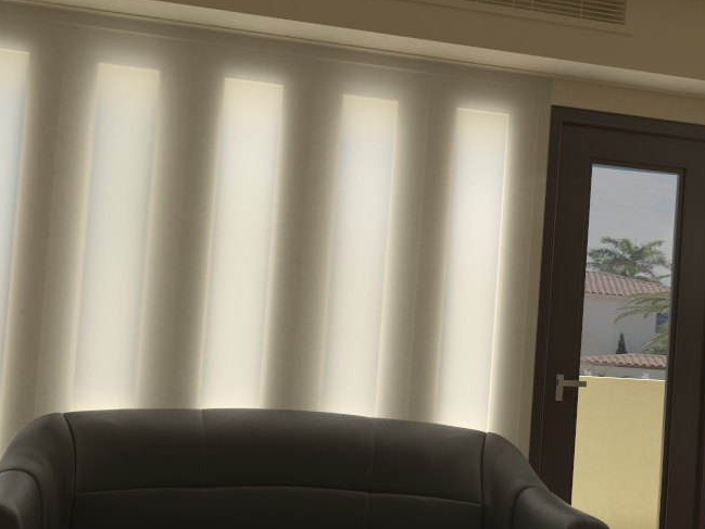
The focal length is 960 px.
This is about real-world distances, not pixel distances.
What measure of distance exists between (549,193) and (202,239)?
66.6 inches

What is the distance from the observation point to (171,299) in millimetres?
4302

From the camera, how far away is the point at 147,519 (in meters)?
3.79

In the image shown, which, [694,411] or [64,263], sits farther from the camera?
[694,411]

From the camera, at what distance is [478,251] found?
4605 mm

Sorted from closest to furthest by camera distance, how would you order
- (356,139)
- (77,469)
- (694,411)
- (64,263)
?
1. (77,469)
2. (64,263)
3. (356,139)
4. (694,411)

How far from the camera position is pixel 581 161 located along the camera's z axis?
15.7 ft

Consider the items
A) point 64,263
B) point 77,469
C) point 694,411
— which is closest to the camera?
point 77,469

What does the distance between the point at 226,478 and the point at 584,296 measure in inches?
79.9

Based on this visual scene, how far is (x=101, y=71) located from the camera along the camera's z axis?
430cm

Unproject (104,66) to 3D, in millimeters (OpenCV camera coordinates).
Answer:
(-1083, -865, 4302)

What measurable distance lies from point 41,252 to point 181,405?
2.94 feet

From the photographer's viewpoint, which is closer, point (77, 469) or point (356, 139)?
point (77, 469)

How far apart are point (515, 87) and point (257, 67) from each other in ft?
4.09

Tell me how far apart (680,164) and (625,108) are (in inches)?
16.7

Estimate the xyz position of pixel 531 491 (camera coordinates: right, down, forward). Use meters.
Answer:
(0.76, 0.96, 4.03)

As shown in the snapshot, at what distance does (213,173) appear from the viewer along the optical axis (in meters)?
4.37

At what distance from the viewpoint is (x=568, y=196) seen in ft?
15.6

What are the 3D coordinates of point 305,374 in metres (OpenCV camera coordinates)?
(-0.21, 0.50, 4.41)

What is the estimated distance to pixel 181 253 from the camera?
14.2 feet

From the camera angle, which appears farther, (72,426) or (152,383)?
(152,383)

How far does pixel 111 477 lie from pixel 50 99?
165cm

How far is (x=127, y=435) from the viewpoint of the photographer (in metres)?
3.88
